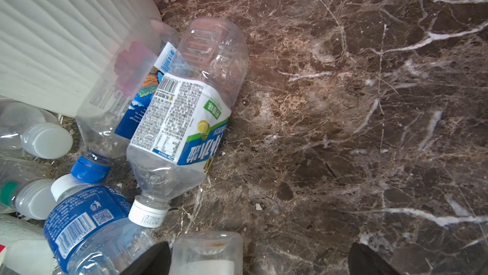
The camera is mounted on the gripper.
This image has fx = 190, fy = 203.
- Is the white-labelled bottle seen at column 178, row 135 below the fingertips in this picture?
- No.
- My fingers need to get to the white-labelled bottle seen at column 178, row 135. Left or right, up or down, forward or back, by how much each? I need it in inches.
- I'd say 2.6 inches to the left, 0.9 inches up and 3.4 inches forward.
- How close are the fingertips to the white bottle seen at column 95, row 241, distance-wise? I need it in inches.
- Around 5.9 inches to the white bottle seen at column 95, row 241.
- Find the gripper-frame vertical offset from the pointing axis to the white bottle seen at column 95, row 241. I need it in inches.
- The TCP, moving up or down in the tool frame to center on the white bottle seen at column 95, row 241, needs to go 1.9 inches down.
